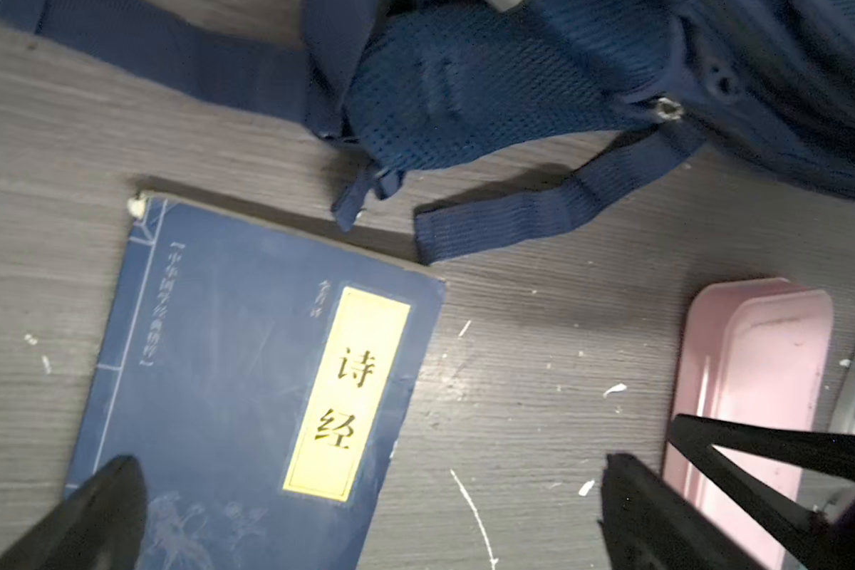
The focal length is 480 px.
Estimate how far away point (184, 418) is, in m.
0.19
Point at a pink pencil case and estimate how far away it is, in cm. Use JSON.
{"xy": [747, 381], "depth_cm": 26.4}
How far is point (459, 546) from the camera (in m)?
0.26
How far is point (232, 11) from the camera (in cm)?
18.3
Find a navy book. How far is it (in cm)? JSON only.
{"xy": [250, 433], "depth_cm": 19.6}
